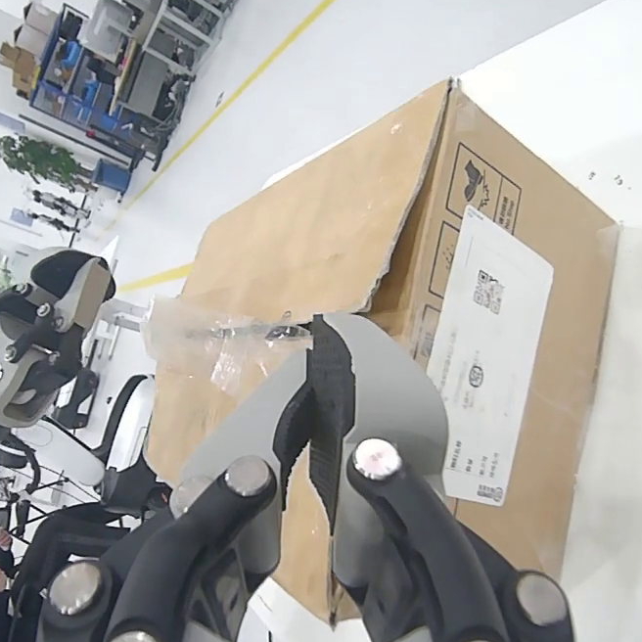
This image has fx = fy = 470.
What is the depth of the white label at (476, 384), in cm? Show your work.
True size ≈ 12.5 cm
Endpoints: (452, 497), (510, 234)
Apparent size = sqrt((510 - 452)^2 + (497 - 234)^2) = 269 px
Distance from the camera = focal length * true size / apparent size = 470 * 12.5 / 269 = 21.8 cm
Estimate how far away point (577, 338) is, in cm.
25.5
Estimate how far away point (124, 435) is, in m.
2.30
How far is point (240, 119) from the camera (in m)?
3.17
